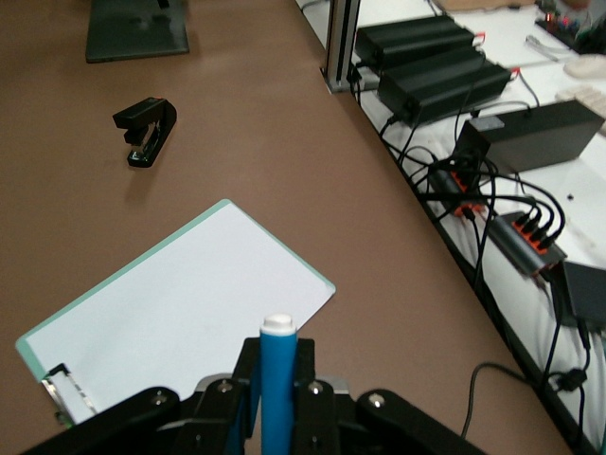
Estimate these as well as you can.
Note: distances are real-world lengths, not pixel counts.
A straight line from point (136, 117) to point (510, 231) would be 0.56 m long.
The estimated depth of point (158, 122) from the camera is 0.62 m.
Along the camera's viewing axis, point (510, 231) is 0.52 m out.
